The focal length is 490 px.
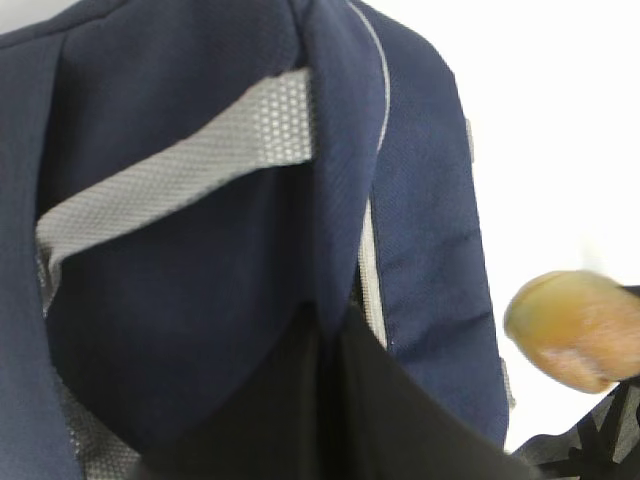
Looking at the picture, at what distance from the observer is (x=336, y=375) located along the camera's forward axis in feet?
0.323

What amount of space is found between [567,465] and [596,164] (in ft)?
4.533

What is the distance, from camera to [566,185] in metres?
0.541

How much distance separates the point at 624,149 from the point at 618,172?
32 millimetres

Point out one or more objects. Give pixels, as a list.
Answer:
- bread [570,324]
- lunch bag [201,290]

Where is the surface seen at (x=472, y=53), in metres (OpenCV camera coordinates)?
(0.144, -0.161, 0.468)

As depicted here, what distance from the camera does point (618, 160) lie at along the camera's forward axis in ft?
1.943

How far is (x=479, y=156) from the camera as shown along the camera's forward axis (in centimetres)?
47.4

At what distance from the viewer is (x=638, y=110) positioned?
61.7 cm

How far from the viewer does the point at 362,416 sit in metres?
0.071

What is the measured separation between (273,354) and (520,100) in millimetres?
486

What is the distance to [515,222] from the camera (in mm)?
498

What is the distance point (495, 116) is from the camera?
0.484m

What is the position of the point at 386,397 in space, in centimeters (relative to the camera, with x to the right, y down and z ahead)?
(1.0, 2.7, 7.7)

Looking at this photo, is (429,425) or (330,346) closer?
(429,425)

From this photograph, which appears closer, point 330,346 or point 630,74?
point 330,346

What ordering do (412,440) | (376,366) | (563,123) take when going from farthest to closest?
(563,123) → (376,366) → (412,440)

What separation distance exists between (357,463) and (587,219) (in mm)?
577
